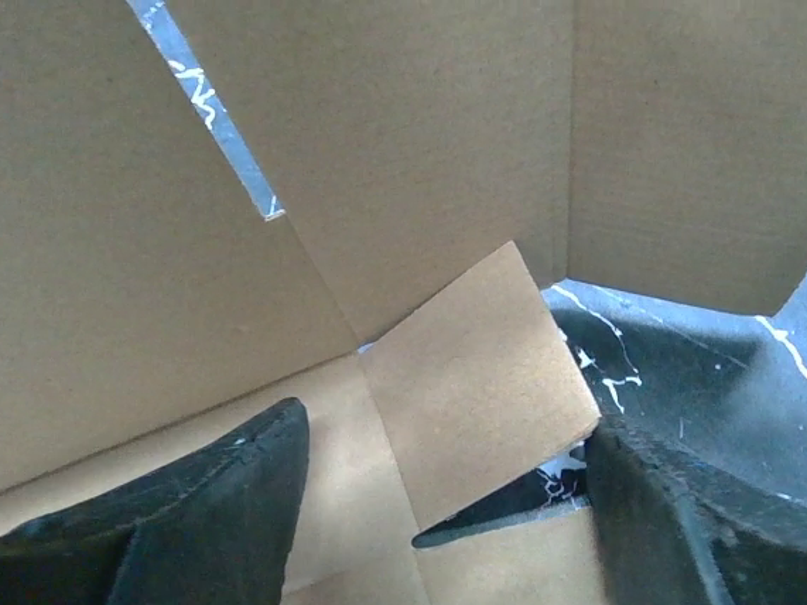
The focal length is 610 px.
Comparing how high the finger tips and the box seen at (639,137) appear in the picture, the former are lower.
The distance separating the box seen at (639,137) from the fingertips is 0.08 metres.
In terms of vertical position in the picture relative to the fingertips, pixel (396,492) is further down.
